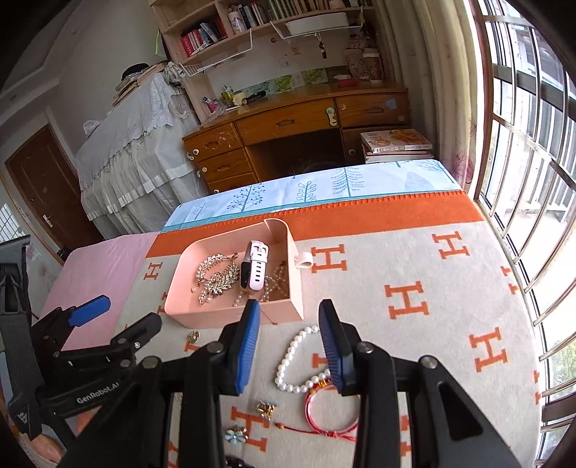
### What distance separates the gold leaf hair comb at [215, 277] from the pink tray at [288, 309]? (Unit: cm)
14.2

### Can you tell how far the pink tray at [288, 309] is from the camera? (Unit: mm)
219

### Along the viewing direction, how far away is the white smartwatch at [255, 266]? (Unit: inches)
9.4

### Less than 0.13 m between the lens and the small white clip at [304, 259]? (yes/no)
no

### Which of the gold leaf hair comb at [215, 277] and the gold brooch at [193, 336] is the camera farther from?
gold leaf hair comb

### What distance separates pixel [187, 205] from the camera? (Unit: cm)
52.9

